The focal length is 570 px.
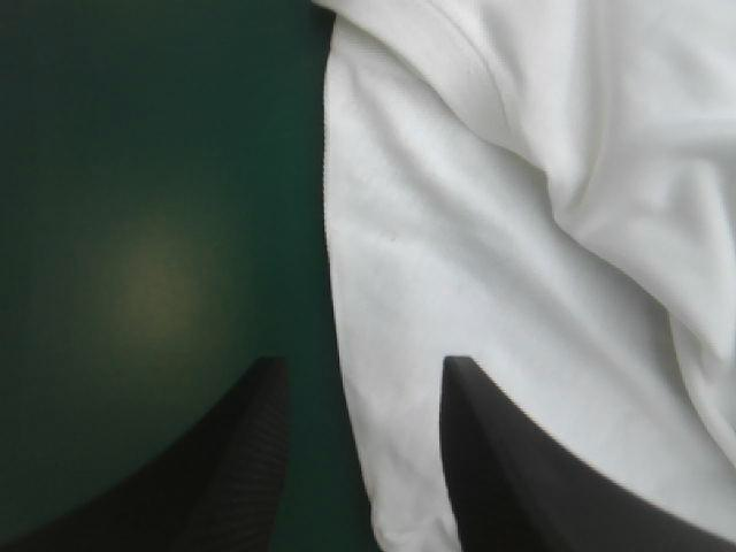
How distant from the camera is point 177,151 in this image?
0.208 m

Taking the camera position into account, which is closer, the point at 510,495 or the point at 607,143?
the point at 510,495

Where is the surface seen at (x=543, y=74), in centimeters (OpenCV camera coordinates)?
(6.3, -6.1, 20.0)

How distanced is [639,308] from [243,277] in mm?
144

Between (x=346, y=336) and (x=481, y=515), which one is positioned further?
(x=346, y=336)

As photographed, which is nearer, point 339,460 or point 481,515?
point 481,515

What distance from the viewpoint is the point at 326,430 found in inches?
8.37

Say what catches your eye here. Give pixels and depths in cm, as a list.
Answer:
- T-shirt [518,230]: 20.5 cm

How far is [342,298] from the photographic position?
209mm

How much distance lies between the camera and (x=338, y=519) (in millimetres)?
213

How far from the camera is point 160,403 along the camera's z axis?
214mm

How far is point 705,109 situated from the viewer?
0.637 feet

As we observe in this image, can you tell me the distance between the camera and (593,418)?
20.7cm

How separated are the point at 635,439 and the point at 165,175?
7.71 inches

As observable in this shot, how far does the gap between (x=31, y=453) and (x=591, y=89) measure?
245 millimetres

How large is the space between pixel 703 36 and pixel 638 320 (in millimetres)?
99

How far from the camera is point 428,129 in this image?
0.205m

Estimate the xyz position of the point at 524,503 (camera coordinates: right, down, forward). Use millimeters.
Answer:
(19, 30, 68)
